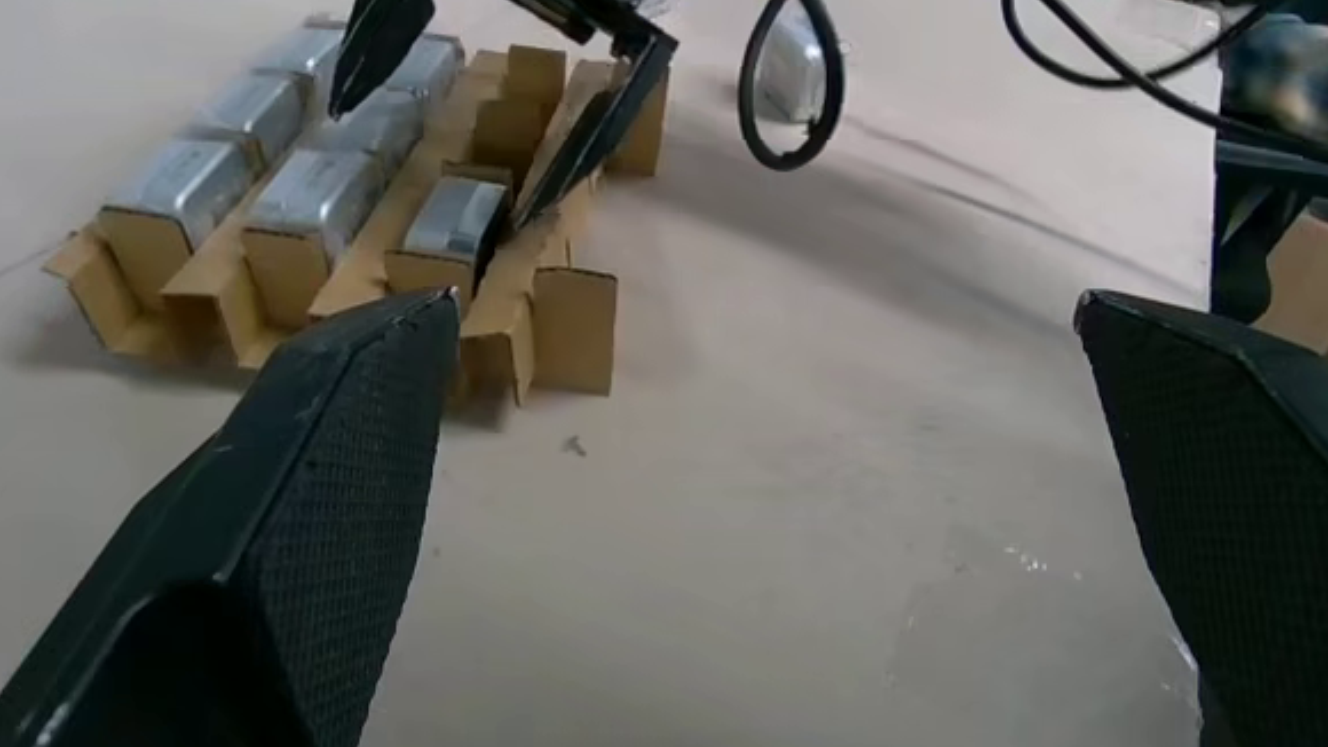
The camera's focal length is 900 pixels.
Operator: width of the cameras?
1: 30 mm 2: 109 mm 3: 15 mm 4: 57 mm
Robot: 1
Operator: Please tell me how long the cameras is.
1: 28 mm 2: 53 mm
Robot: 2
